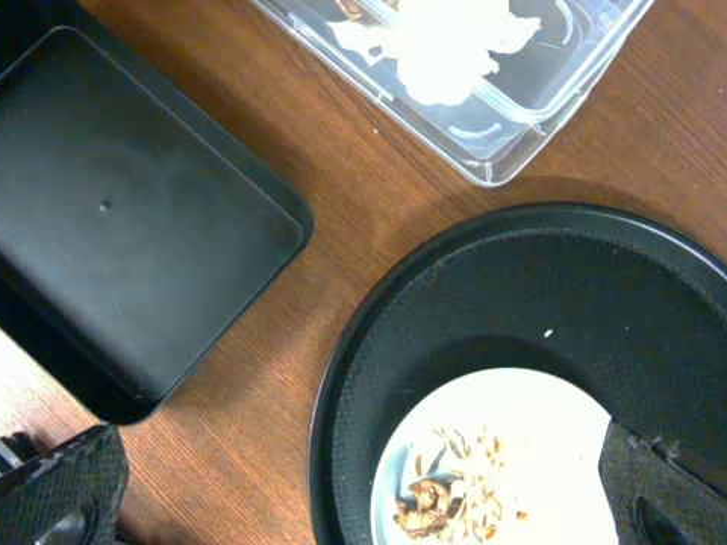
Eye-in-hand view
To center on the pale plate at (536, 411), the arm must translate right.
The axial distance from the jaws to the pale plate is 20 centimetres.
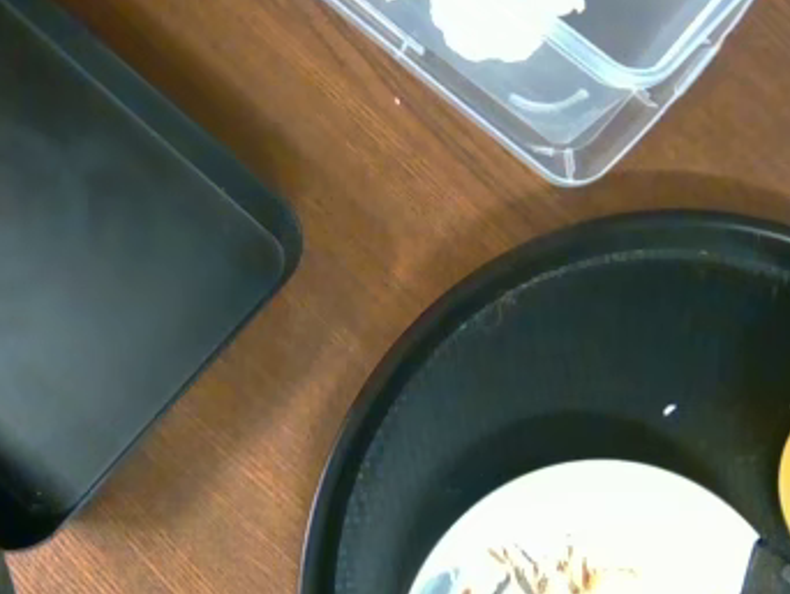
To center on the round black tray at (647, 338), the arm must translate right.
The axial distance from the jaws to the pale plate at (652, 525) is 20 centimetres.
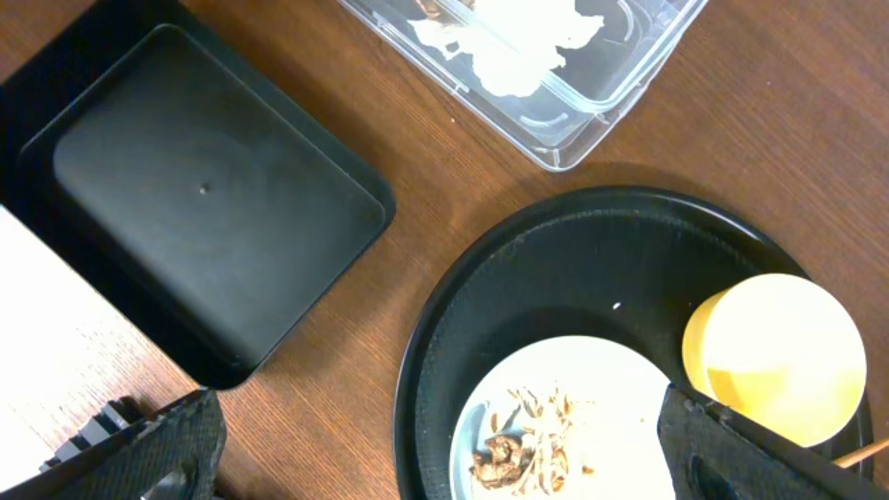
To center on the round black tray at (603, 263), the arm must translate right.
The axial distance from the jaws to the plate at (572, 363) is 20 centimetres.
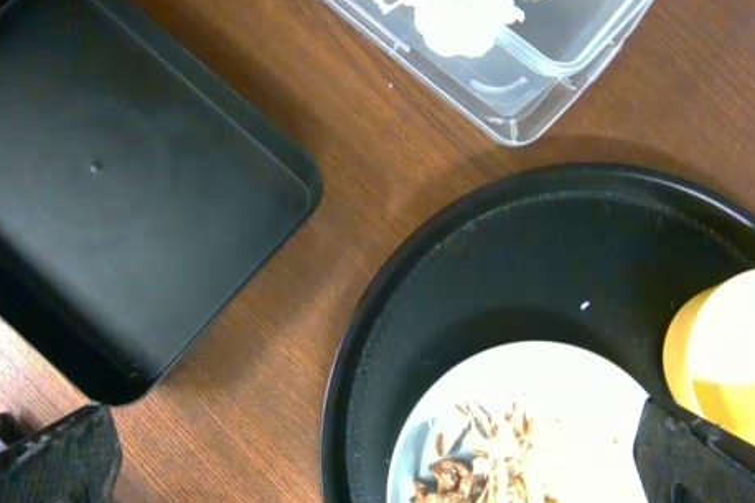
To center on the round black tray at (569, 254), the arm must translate right.
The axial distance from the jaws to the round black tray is 25 centimetres.
